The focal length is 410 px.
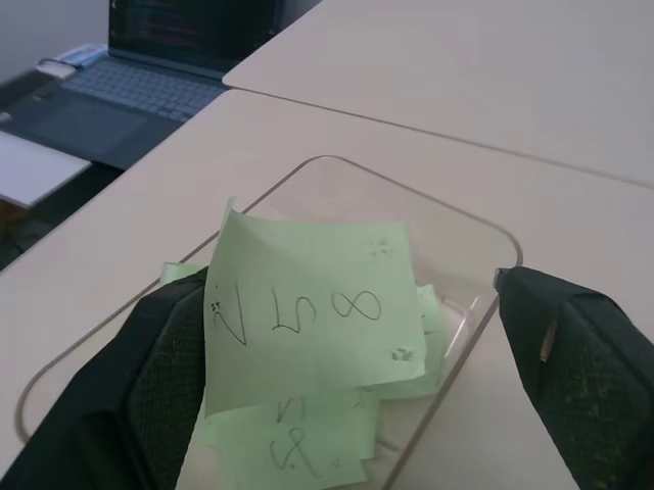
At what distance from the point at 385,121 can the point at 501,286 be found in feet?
0.915

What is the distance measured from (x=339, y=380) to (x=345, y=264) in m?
0.030

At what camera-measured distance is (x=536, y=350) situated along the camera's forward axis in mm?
80

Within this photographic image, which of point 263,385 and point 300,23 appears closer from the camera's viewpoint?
point 263,385

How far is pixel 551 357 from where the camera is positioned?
0.248 feet

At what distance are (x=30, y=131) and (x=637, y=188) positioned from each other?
0.766 meters

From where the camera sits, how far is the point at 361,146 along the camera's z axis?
1.064 feet

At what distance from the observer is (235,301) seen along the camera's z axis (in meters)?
0.090

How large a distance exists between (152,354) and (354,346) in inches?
1.93

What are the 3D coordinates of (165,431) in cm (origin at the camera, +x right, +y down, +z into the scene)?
(-2.7, 3.1, 6.6)

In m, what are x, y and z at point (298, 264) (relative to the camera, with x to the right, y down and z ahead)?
(-0.007, 0.005, 0.101)

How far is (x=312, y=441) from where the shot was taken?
0.163 m

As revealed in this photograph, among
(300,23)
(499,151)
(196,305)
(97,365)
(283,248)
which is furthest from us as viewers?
(300,23)

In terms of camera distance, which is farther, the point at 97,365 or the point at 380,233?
the point at 380,233

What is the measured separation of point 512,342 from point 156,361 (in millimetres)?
75

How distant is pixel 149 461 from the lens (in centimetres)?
6.2

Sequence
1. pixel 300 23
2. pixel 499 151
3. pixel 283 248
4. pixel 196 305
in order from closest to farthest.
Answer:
pixel 196 305, pixel 283 248, pixel 499 151, pixel 300 23

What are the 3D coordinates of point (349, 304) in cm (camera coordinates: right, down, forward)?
(0.6, 1.5, 10.1)

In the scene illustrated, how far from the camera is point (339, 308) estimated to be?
10.0 cm

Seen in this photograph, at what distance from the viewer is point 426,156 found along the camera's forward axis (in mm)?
312

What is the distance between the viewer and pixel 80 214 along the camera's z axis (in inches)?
10.78

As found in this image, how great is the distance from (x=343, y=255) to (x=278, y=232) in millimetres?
19

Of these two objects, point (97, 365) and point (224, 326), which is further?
point (224, 326)
